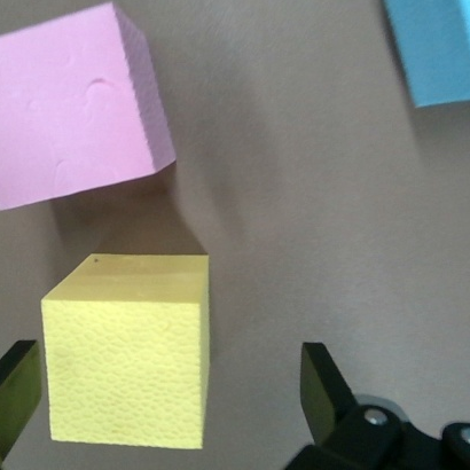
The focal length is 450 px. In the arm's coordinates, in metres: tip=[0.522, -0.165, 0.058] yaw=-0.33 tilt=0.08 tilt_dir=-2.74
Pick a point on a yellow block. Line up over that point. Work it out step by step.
Yellow block: pixel (127, 338)
Where the gripper would land: (171, 363)
Offset right in the image ≈ -0.016 m
Offset up in the image ≈ 0.010 m
Image right, in the arm's axes = (cos(yaw), sin(yaw)) = (cos(-0.33), sin(-0.33)) = (0.946, -0.324)
Image up, in the arm's axes = (-sin(yaw), cos(yaw)) = (0.324, 0.946)
Move = offset right · image right + offset up · image up = -0.016 · (0.946, -0.324) + 0.010 · (0.324, 0.946) = (-0.012, 0.015) m
Target = tip + move = (0.522, -0.165) + (-0.012, 0.015) = (0.510, -0.150) m
Distance to move = √((-0.012)² + 0.015²) = 0.019 m
Lined up already (within 0.02 m)? 0.019 < 0.02, so yes
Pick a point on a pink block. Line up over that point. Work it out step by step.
Pink block: pixel (61, 92)
Where the gripper would land: (171, 363)
Offset right in the image ≈ -0.036 m
Offset up in the image ≈ 0.102 m
Image right, in the arm's axes = (cos(yaw), sin(yaw)) = (cos(-0.33), sin(-0.33)) = (0.946, -0.324)
Image up, in the arm's axes = (-sin(yaw), cos(yaw)) = (0.324, 0.946)
Move = offset right · image right + offset up · image up = -0.036 · (0.946, -0.324) + 0.102 · (0.324, 0.946) = (-0.001, 0.108) m
Target = tip + move = (0.522, -0.165) + (-0.001, 0.108) = (0.521, -0.057) m
Distance to move = √((-0.001)² + 0.108²) = 0.108 m
Lined up already (within 0.02 m)? 0.108 ≥ 0.02, so no
